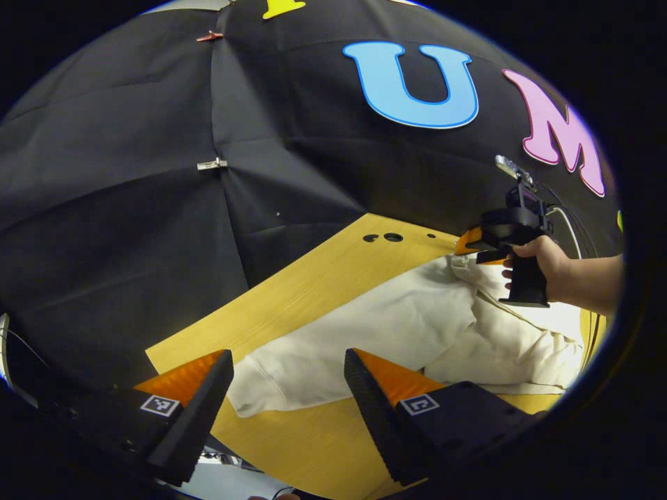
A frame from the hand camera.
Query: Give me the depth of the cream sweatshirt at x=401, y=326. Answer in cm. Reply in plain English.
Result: I'd estimate 31 cm.
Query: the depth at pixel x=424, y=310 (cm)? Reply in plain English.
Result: The camera is 33 cm from pixel x=424, y=310.
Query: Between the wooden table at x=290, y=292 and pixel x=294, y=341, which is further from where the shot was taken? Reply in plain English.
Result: The wooden table at x=290, y=292, I'd say.
